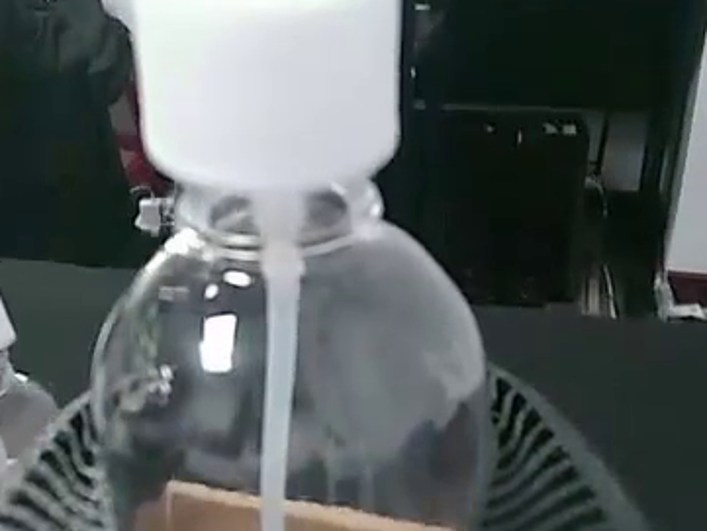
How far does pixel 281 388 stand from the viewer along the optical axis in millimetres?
94

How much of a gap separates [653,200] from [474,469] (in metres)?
1.821

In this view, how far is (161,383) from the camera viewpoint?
98mm

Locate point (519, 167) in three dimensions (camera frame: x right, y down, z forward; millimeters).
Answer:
(317, -186, 1664)

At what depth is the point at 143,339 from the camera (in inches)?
3.95

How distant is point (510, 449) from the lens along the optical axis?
107 mm

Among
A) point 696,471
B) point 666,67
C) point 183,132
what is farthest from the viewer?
point 666,67

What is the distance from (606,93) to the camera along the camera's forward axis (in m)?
1.751

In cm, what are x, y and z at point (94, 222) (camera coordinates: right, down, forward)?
(-29.7, -5.0, 102.5)

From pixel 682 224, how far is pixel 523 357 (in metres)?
1.592

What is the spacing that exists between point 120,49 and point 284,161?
2.216 meters

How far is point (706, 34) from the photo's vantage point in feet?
5.220

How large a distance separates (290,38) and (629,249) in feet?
6.233

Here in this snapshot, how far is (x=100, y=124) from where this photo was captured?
0.995 metres

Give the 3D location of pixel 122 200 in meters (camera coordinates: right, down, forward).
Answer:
(-0.273, -0.077, 1.049)

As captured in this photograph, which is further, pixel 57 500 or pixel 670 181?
pixel 670 181

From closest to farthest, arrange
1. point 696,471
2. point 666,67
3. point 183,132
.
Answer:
point 183,132
point 696,471
point 666,67

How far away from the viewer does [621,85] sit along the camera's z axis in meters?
1.734

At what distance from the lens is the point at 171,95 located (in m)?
0.086

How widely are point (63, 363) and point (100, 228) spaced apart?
710mm

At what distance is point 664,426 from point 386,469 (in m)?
0.251

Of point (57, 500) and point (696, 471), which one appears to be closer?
point (57, 500)
